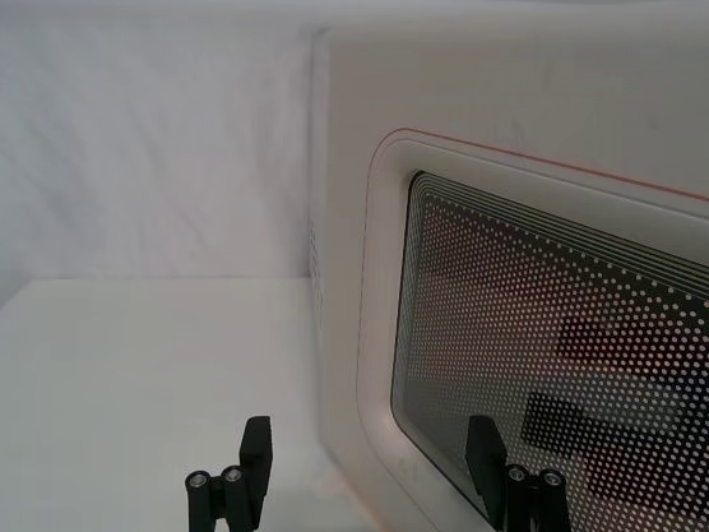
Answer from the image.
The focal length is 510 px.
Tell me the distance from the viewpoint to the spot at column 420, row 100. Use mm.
Around 188 millimeters.
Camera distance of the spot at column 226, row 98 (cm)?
Around 48.0 centimeters.
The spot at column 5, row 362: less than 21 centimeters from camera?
No.
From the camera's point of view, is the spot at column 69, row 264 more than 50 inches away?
No.
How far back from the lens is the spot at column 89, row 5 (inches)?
Around 16.9 inches.
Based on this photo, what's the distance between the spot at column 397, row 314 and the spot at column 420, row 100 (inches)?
Around 3.9 inches.
